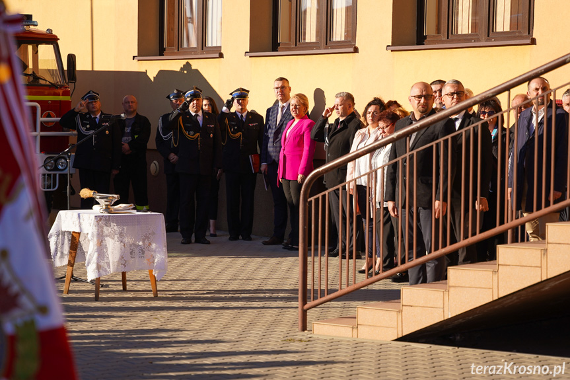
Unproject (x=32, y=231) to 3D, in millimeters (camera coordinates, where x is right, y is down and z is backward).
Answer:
(-452, 74, -2760)

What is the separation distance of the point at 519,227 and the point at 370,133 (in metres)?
5.66

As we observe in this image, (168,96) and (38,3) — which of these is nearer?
(168,96)

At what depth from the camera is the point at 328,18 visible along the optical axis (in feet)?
77.4

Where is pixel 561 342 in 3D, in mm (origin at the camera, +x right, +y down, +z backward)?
(2191, 1202, -12236)

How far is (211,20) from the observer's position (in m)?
26.9

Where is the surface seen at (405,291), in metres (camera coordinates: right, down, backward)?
(0.86, 0.73, -11.04)

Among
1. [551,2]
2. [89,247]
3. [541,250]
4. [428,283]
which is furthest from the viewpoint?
[551,2]

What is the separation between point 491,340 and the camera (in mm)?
12272

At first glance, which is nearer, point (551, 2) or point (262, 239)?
point (551, 2)

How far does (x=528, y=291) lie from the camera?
412 inches

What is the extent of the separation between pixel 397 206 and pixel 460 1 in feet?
27.7

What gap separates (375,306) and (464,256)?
1.55 meters

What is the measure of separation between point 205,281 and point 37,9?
17.5 meters

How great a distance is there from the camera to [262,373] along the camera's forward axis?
9688mm

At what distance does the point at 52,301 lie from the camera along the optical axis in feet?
9.13

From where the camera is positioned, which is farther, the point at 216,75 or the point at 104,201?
the point at 216,75

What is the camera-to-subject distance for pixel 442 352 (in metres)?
11.0

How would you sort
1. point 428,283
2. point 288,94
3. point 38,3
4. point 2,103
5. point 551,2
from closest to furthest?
point 2,103 → point 428,283 → point 551,2 → point 288,94 → point 38,3

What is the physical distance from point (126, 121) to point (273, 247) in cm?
445

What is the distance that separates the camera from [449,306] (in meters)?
10.6

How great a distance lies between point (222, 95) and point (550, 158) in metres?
15.0

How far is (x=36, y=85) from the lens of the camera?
1031 inches
